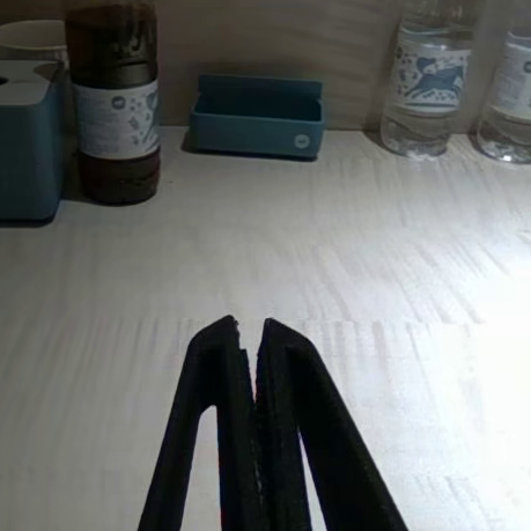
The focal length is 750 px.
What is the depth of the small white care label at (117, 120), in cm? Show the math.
Physical size ≈ 5.8 cm
Edges: (77, 123), (156, 119)
Size in pixels = sqrt((156 - 77)^2 + (123 - 119)^2) = 79 px
Distance = focal length * physical size / size in pixels = 750 * 5.8 / 79 = 55.1 cm
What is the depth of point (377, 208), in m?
0.594
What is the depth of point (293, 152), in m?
0.661
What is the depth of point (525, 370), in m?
0.431
